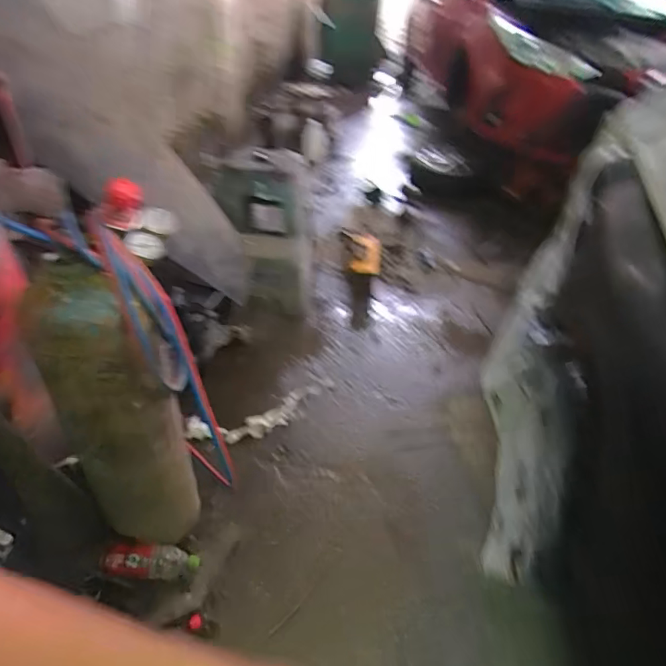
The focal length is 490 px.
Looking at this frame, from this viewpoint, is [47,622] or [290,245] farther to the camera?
[290,245]

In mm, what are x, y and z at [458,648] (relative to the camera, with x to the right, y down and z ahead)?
(320, 799, 1293)

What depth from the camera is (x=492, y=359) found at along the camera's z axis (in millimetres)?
1839

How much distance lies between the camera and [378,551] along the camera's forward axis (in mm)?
1475

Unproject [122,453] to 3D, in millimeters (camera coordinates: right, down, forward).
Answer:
(-485, 277, 1171)

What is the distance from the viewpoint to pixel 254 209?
2.362 metres

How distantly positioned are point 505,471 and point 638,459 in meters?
0.374

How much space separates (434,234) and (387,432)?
1.442m

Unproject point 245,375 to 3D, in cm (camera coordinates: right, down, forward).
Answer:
(-33.9, 16.1, 193.1)

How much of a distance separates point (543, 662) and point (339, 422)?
2.997 feet

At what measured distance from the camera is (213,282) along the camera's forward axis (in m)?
1.828

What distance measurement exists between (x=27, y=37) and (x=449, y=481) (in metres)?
1.803

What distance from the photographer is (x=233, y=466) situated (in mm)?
1679

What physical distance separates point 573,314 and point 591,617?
74.6 centimetres

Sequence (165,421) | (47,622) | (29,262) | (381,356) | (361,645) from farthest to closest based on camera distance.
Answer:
(381,356) > (29,262) > (361,645) > (165,421) > (47,622)

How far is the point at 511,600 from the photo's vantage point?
131.2cm

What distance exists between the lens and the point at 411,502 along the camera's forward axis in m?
1.602

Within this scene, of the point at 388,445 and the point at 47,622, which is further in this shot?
the point at 388,445

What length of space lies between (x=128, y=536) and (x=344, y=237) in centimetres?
183.4

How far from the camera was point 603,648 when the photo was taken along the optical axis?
117.9 centimetres

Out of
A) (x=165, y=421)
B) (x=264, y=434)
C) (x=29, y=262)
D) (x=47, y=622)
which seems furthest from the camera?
(x=264, y=434)

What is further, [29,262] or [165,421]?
[29,262]

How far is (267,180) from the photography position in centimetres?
213.2
